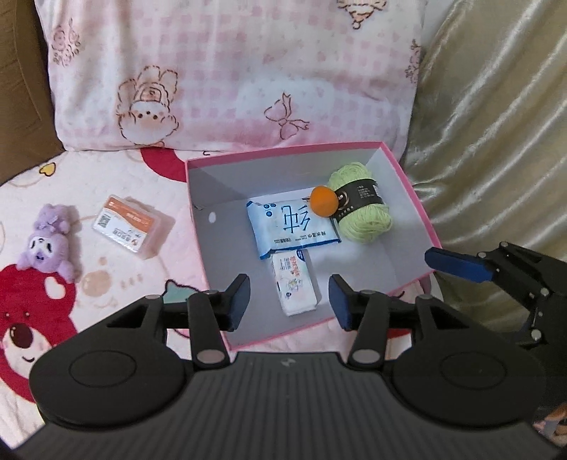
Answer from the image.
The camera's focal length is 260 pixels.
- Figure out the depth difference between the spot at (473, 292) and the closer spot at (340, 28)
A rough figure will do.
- 294 mm
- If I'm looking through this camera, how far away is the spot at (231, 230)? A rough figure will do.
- 364 mm
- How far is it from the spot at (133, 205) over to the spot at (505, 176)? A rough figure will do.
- 716 mm
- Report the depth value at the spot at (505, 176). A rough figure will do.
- 442 mm
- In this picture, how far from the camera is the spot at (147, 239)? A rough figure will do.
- 302 mm
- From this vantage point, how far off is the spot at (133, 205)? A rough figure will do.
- 311 mm
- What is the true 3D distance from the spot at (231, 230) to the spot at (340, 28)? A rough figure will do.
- 335 mm
